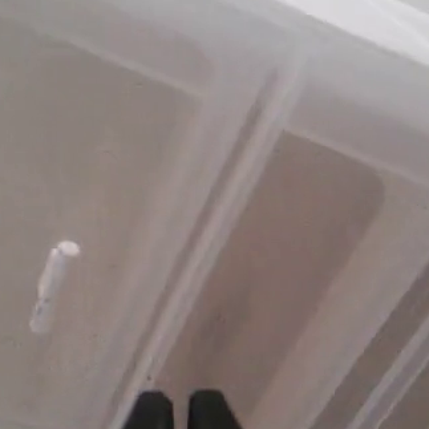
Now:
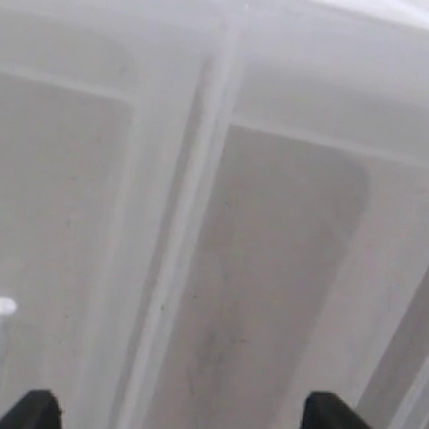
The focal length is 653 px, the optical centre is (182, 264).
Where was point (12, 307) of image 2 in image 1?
[76, 250]
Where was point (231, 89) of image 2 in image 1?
[289, 101]
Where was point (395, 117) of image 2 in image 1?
[416, 144]
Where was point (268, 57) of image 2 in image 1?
[323, 81]
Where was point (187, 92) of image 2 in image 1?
[253, 98]
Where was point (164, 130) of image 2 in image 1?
[228, 126]
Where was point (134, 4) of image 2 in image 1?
[225, 23]
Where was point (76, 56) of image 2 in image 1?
[170, 56]
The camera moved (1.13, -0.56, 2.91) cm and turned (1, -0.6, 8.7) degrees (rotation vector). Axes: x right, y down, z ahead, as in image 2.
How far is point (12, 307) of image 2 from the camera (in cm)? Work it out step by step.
Match in image 1: (76, 250)
Lens distortion: small
Without the rotation = (76, 250) rotated by (-1, 0.6, -8.7) degrees = (83, 277)
Disparity in x = 83 - 12 = 71 px
Pixels from centre = 83 - 182 = -99 px
Depth = (focal length * move right - pixels from centre * move ahead) / disparity = (653 * 1.13 - (-99) * 2.91) / 71 = (737.89 - (-288.09)) / 71 = 1025.98 / 71 = 14.5 cm
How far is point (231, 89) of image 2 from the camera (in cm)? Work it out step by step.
Match in image 1: (289, 101)
Lens distortion: small
Without the rotation = (289, 101) rotated by (-1, 0.6, -8.7) degrees = (271, 98)
Disparity in x = 271 - 231 = 40 px
Pixels from centre = 271 - 182 = 89 px
Depth = (focal length * move right - pixels from centre * move ahead) / disparity = (653 * 1.13 - 89 * 2.91) / 40 = (737.89 - 258.99) / 40 = 478.9 / 40 = 12.0 cm
